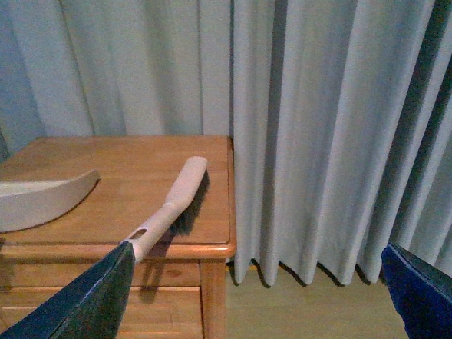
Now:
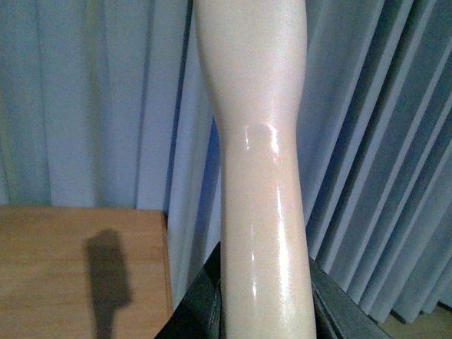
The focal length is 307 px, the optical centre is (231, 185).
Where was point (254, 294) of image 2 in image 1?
out of view
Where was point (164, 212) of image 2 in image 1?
[230, 136]
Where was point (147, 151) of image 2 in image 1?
[207, 67]
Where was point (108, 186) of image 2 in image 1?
[174, 112]
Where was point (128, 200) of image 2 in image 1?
[194, 126]
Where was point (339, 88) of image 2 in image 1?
out of view
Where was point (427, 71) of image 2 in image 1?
out of view
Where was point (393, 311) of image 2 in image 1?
out of view
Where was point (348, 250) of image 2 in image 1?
[448, 176]
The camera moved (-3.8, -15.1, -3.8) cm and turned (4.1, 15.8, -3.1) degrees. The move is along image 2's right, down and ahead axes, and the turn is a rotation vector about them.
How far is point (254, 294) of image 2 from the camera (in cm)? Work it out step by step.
Match in image 1: out of view, so can't triangulate
Depth by eye: about 7.1 cm
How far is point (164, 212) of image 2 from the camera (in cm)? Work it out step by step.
Match in image 1: (230, 136)
Lens distortion: small
With the camera's turn undone = (230, 136) rotated by (-4.1, -15.8, 3.1) degrees = (146, 155)
Shift in y = 155 - 212 = -57 px
Pixels from centre = 155 - 185 = -30 px
Depth = (focal length * move down - pixels from centre * move ahead) / shift = (307 * (-15.1) - (-30) * (-3.8)) / (-57) = (-4635.7 - 114) / (-57) = -4749.7 / (-57) = 83.3 cm
